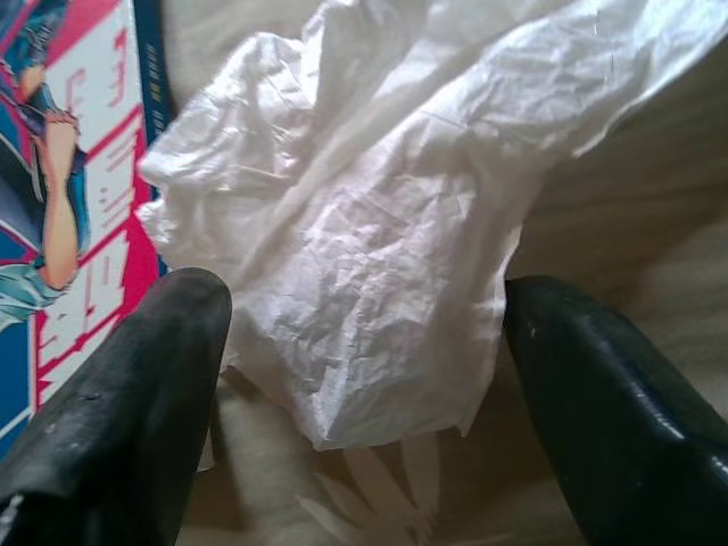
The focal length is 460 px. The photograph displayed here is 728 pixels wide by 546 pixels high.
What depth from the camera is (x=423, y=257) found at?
88 millimetres

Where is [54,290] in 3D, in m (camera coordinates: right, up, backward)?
(-0.097, -0.006, -0.142)

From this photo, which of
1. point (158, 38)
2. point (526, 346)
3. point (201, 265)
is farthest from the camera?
point (158, 38)

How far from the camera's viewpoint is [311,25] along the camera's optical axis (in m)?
0.098

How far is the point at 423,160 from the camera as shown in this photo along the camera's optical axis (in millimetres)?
89

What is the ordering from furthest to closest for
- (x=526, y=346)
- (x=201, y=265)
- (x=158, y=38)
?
(x=158, y=38)
(x=201, y=265)
(x=526, y=346)

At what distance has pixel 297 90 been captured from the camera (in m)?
0.100

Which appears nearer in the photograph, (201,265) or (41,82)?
(201,265)

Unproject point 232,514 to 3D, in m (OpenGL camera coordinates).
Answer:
(-0.037, -0.068, -0.128)

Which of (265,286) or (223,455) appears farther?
(223,455)

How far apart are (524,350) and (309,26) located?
0.270 ft

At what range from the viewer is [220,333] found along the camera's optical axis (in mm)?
91

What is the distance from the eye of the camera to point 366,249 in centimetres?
9.1

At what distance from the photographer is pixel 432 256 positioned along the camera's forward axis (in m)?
0.088

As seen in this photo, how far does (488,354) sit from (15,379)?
0.469 ft

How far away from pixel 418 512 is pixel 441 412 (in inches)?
1.62

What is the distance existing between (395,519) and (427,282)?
2.84 inches

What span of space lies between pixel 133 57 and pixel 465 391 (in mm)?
148

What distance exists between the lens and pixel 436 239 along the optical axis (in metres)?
0.088

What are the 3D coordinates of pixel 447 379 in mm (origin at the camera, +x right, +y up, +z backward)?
(17, -22, -92)

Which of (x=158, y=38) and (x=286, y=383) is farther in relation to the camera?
(x=158, y=38)

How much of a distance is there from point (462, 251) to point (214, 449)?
0.090 meters

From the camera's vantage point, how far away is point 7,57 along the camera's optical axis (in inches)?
6.62
